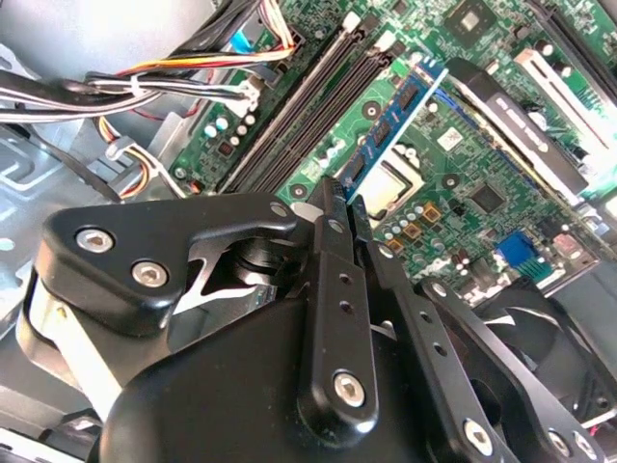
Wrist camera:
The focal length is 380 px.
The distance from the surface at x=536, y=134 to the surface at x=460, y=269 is 14.4 centimetres.
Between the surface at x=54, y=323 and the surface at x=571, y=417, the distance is 11.7 centimetres.
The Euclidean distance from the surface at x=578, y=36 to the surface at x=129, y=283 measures 25.2 centimetres.
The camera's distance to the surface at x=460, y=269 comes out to 29.6 centimetres.
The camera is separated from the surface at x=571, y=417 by 8.9 centimetres.
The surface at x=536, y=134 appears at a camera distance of 17.4 centimetres.
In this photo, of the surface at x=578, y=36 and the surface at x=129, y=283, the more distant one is the surface at x=578, y=36.
